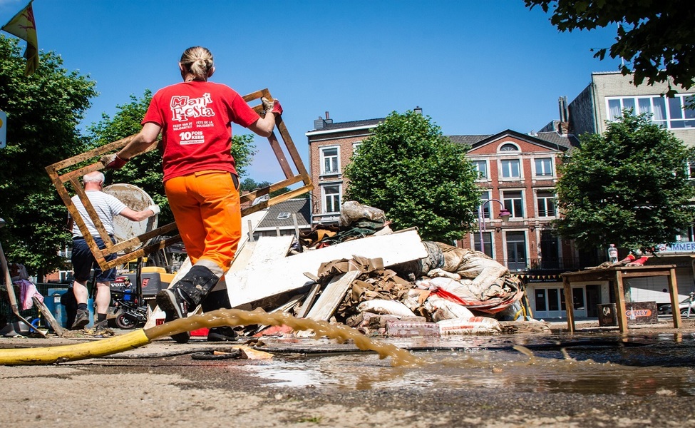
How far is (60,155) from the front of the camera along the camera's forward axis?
70.3 ft

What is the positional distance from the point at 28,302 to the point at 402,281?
6110mm

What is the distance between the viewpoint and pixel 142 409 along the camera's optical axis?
1.94 metres

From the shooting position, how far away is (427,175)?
37625 mm

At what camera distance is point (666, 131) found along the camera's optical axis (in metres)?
35.6

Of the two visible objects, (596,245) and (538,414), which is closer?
(538,414)

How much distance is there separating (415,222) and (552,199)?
1379 centimetres

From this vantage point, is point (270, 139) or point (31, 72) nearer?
point (270, 139)

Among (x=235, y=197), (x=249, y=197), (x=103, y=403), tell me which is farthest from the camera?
(x=249, y=197)

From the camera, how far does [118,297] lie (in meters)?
15.1

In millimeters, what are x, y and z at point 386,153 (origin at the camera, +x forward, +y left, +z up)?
(39312, -2495, 3879)

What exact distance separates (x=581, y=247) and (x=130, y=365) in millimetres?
36526

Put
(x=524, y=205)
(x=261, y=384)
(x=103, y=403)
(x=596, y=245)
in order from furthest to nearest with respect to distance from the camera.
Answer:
(x=524, y=205)
(x=596, y=245)
(x=261, y=384)
(x=103, y=403)

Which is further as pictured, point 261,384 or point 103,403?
point 261,384

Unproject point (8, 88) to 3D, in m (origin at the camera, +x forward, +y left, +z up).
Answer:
(20.77, 11.41, 4.21)

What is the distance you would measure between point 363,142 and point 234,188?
36.6 m

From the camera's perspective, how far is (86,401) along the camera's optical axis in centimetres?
209

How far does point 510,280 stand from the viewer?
10688 mm

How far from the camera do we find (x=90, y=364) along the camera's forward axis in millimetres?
3373

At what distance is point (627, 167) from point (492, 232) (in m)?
14.3

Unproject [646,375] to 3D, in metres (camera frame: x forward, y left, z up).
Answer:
(2.74, -1.33, -0.72)

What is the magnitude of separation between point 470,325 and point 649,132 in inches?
1253

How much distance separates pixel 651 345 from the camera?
4668 mm
